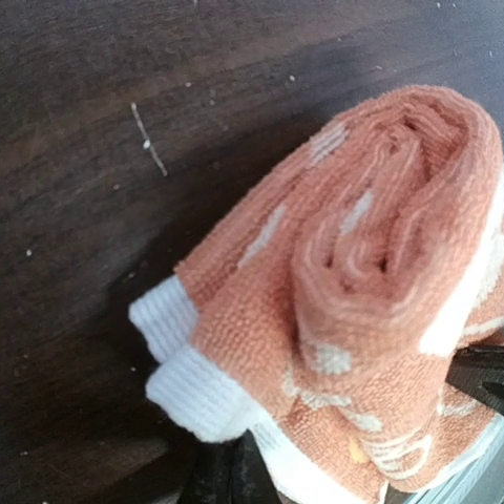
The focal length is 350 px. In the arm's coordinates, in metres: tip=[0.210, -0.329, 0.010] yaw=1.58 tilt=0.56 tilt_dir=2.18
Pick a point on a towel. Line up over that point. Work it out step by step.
Towel: pixel (309, 328)
Where the gripper would land: (224, 439)
Error right in the picture ≈ -0.002 m
Error up in the picture ≈ 0.046 m
Picture right, in the arm's axes = (cos(yaw), sin(yaw)) = (cos(1.58), sin(1.58)) = (-0.009, 1.000)
Picture up, in the arm's axes = (-sin(yaw), cos(yaw)) = (-1.000, -0.009)
Move = error right × picture right + error up × picture up = -0.002 × (-0.009, 1.000) + 0.046 × (-1.000, -0.009) = (-0.046, -0.002) m
New position = tip + move = (0.210, -0.329) + (-0.046, -0.002) = (0.164, -0.331) m
Length of the move = √((-0.046)² + (-0.002)²) = 0.046 m
Lined up to begin with (within 0.02 m)? 0.046 ≥ 0.02, so no
